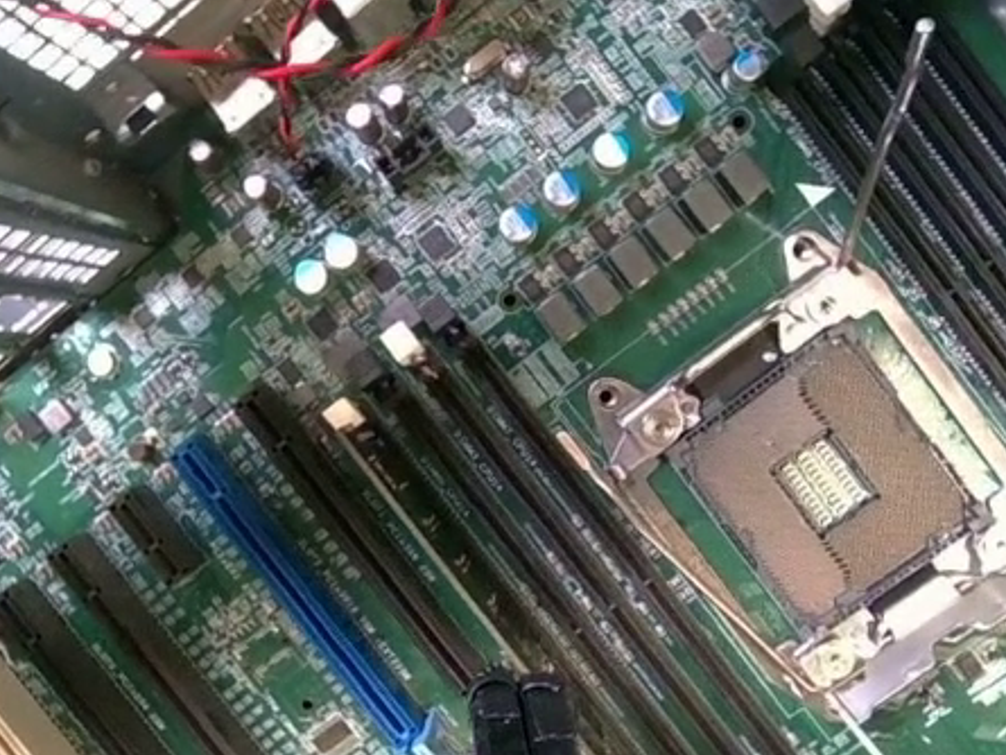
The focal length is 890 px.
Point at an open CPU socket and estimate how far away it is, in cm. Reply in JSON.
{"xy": [833, 469], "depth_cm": 20.9}
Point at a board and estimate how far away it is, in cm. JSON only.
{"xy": [181, 570], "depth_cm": 21.6}
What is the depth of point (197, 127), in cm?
21.2
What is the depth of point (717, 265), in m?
0.207
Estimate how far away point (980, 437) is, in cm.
20.5
